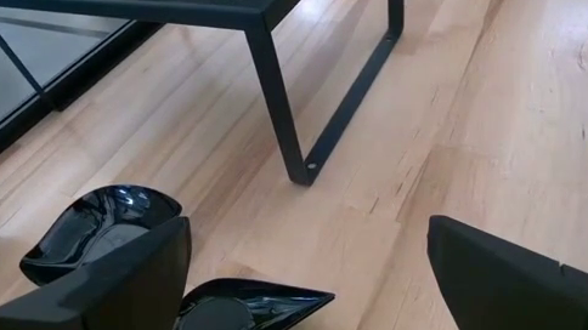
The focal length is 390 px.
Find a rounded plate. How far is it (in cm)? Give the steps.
Location: (100, 232)
Edge pixels: (19, 264), (157, 192)
Apparent size = sqrt((157 - 19)^2 + (264 - 192)^2) = 156 px
Physical size: about 10.2 cm
Distance from the camera = focal length * physical size / apparent size = 390 * 10.2 / 156 = 25.5 cm
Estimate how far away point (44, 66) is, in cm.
47.2
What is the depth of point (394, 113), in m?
0.318
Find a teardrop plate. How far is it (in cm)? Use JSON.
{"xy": [238, 323], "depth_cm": 21.9}
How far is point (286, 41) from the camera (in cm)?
42.6
